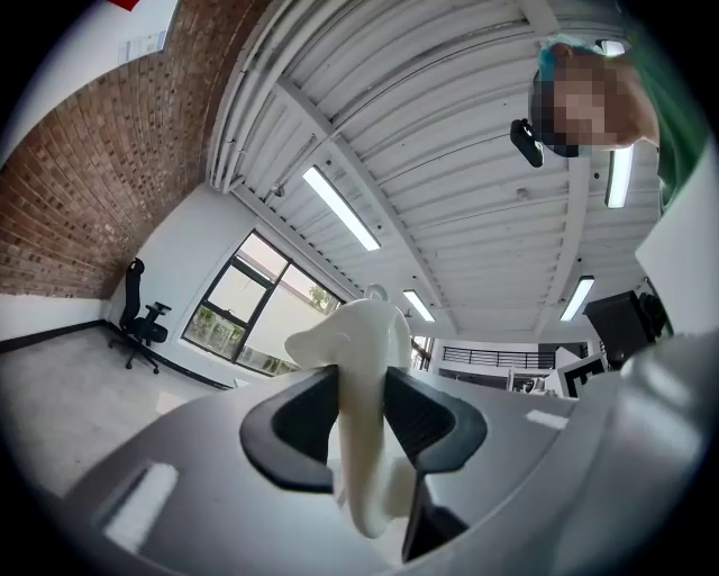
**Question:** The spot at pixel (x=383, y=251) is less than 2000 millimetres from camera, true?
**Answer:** no

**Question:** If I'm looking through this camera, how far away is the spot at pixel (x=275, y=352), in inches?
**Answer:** 113 inches

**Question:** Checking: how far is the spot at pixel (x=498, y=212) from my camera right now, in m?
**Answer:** 1.33 metres

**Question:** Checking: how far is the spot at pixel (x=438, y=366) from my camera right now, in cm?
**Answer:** 799 centimetres

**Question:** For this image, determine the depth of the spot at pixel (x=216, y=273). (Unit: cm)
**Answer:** 209 centimetres

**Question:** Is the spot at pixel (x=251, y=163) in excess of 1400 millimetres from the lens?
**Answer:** yes

